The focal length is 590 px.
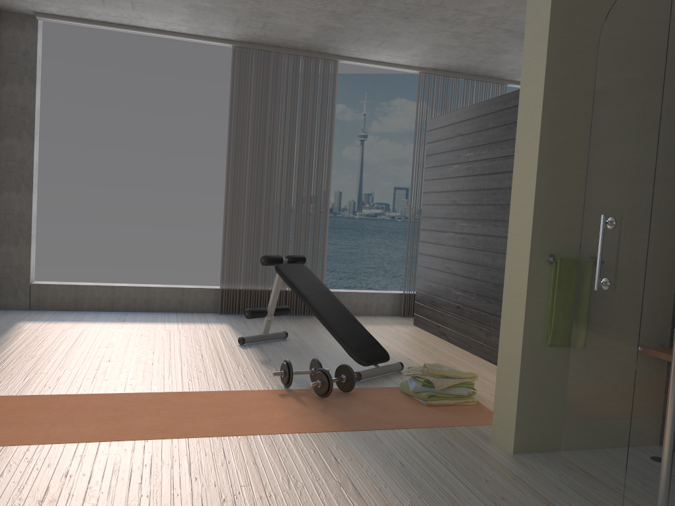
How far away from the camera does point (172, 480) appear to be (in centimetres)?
234

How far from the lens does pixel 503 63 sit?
238 inches

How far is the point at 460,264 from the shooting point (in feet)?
17.2

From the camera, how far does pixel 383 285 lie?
1411 inches

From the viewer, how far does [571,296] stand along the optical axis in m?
2.77

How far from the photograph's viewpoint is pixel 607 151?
2.34m

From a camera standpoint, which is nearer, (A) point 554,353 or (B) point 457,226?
(A) point 554,353

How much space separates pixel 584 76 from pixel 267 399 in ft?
7.87

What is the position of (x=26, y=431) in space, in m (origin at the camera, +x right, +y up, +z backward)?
(-1.44, -0.83, -2.72)

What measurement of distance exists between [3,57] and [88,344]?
2919 mm

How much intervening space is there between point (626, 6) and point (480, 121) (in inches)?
108

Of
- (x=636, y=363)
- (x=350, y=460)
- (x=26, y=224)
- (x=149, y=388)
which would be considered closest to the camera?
(x=636, y=363)

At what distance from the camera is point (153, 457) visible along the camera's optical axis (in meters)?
2.54

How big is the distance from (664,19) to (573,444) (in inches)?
66.6

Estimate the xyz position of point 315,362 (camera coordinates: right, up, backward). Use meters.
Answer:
(-0.14, -0.70, -3.76)

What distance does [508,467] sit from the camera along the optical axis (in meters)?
2.67

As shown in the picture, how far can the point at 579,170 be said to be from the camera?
281 cm

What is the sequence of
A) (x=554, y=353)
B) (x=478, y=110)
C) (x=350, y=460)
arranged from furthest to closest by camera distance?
(x=478, y=110) > (x=554, y=353) > (x=350, y=460)

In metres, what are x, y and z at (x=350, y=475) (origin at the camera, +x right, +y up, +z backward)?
(0.06, -0.94, -2.48)

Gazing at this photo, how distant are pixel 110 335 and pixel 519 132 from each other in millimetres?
3574

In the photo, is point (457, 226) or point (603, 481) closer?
point (603, 481)

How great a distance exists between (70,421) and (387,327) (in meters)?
3.56

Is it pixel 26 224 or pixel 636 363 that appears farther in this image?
pixel 26 224
